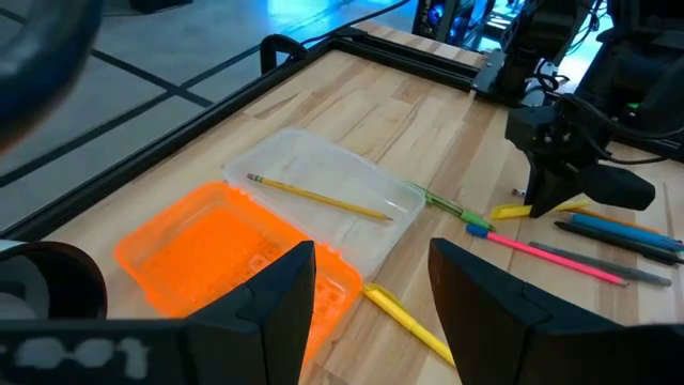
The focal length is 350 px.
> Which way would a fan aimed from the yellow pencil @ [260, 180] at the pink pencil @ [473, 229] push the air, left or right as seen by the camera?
right
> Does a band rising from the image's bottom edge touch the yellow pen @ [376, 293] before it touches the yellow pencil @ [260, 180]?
yes
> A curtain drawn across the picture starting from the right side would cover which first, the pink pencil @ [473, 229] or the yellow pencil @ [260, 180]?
the pink pencil
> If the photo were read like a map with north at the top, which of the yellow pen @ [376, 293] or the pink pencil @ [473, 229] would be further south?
the yellow pen
